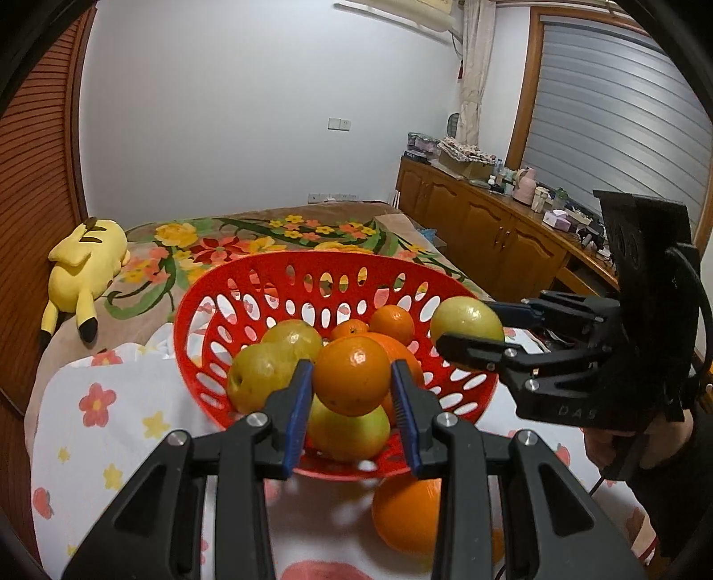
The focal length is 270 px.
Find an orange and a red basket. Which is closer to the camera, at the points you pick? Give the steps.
Orange: at (352, 369), depth ≈ 10.9 cm
Red basket: at (258, 291), depth ≈ 26.2 cm
Compare the depths: 10.9 < 26.2
Answer: orange
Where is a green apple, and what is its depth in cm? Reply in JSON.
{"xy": [295, 333], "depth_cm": 23.4}
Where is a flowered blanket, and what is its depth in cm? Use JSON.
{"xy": [172, 254], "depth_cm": 86.6}
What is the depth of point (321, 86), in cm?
148.5
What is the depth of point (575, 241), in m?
1.05
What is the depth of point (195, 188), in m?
1.59
